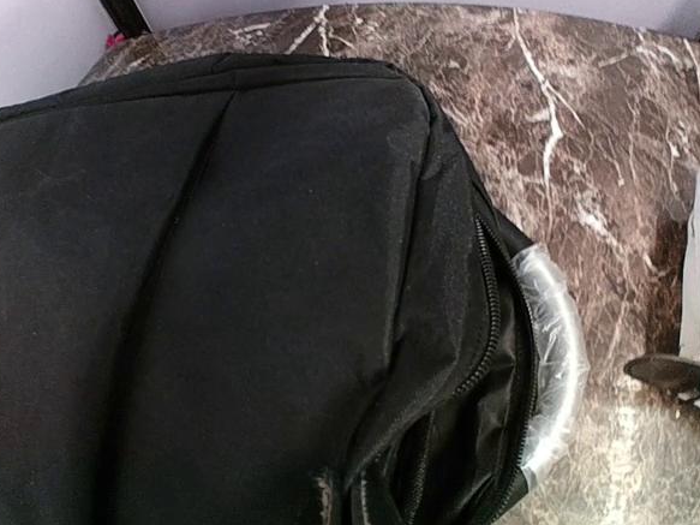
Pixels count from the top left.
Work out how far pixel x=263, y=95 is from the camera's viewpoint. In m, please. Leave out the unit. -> 0.192
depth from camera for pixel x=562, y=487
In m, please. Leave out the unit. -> 0.138
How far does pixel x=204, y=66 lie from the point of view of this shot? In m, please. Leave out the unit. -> 0.214
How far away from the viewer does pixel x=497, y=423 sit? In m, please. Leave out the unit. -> 0.119
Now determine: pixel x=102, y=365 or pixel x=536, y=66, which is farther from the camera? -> pixel x=536, y=66
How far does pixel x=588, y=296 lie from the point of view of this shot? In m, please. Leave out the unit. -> 0.174
